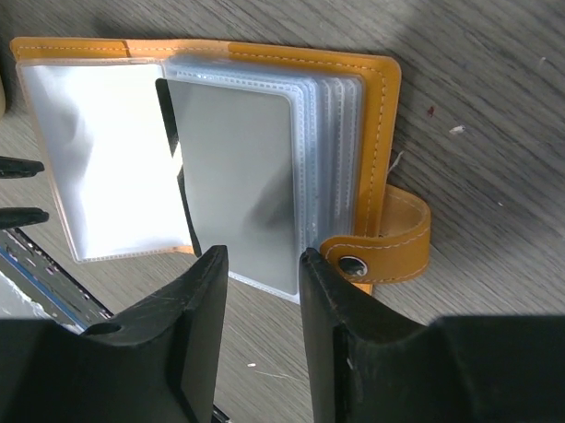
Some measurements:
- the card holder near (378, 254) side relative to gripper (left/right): Right
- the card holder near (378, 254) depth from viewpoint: 12.3 cm
